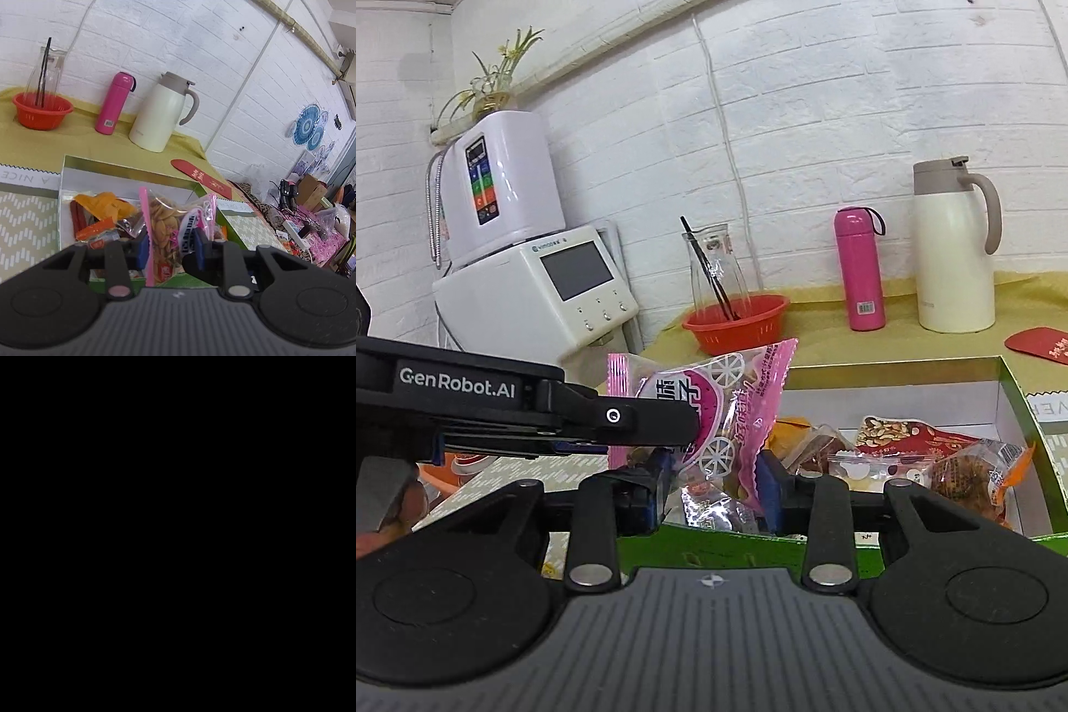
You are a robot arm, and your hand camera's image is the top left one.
The white thermos jug at pixel column 162, row 112 — depth? Round it. Answer: ~61 cm
how far the spot at column 198, row 72 from the white thermos jug at pixel column 162, row 112
Round it. Answer: ~24 cm
Could you check if the red envelope at pixel column 201, row 175 is closer to the camera than 40 cm? Reply YES or NO. Answer: NO
Assess if the red bowl at pixel column 42, row 113 is at a larger distance from the camera than the pink bottle at pixel column 115, row 103. Reply YES or NO. Answer: NO
Along the optical axis, what's the offset from the spot at column 32, row 50 to the spot at column 297, row 63? Round it. Answer: ~41 cm
Need depth of the spot at column 198, row 72 from the camera. Round it. Answer: ~69 cm
